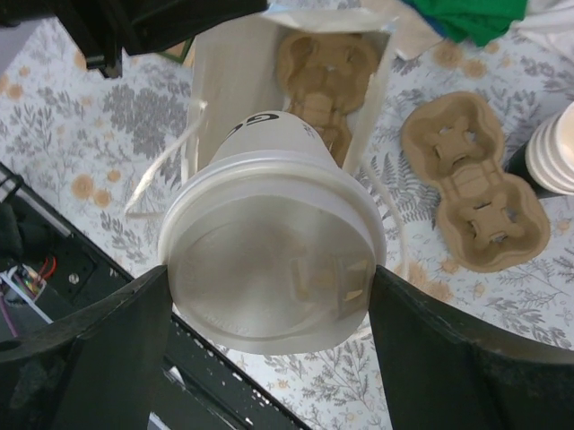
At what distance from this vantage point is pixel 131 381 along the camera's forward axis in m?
0.10

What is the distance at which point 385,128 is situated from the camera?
547 millimetres

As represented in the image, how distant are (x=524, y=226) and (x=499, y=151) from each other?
9.4 cm

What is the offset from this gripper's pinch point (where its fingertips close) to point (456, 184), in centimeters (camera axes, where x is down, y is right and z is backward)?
(-5.7, 20.8, -32.2)

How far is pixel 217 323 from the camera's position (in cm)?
14.2

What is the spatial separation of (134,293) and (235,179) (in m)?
0.05

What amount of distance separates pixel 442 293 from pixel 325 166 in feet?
1.44

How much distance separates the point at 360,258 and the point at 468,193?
38.4cm

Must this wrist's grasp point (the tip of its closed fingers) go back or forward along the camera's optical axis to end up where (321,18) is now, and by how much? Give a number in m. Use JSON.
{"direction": "forward", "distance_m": 0.077}

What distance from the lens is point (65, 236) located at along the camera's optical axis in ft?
1.92

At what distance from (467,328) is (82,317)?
0.09 m

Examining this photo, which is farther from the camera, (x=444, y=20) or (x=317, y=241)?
(x=444, y=20)

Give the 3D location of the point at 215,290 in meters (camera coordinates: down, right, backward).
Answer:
(0.027, -0.025, -0.137)

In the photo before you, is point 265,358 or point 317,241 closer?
point 317,241

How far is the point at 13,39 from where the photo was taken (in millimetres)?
652

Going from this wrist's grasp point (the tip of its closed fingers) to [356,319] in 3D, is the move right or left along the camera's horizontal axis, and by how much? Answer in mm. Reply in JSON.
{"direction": "right", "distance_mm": 33}

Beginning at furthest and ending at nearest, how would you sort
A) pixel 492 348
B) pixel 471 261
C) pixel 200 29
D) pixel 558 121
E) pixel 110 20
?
pixel 471 261 > pixel 558 121 > pixel 200 29 > pixel 110 20 > pixel 492 348

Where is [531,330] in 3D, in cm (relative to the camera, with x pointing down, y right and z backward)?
(14.4, 30.4, -48.9)

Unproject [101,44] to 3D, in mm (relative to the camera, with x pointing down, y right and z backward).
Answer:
(-88, -96, -196)

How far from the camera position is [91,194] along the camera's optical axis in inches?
23.39

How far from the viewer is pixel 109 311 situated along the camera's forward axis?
0.09 metres

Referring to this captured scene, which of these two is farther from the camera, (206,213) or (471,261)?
(471,261)

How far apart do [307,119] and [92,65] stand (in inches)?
11.73

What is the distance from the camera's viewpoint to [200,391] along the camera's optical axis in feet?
1.74

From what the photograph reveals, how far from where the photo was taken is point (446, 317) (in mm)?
90

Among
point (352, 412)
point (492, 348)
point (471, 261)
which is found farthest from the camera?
point (352, 412)

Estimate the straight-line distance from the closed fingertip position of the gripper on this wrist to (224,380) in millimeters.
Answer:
441
